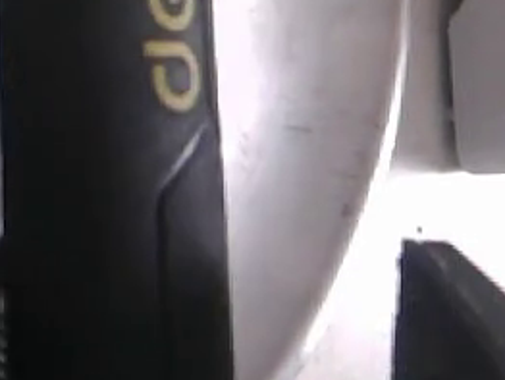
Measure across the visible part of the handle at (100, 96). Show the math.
Actual size ≈ 2.2 cm
Edges: (0, 99), (214, 93)
Apparent size = sqrt((214 - 0)^2 + (99 - 93)^2) = 214 px
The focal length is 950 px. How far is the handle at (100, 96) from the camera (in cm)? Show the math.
Distance = focal length * actual size / apparent size = 950 * 2.2 / 214 = 9.8 cm
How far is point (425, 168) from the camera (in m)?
0.223
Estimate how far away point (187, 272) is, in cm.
9.4
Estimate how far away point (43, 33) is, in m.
0.095
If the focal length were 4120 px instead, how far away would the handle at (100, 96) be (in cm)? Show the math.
Distance = focal length * actual size / apparent size = 4120 * 2.2 / 214 = 42.4 cm
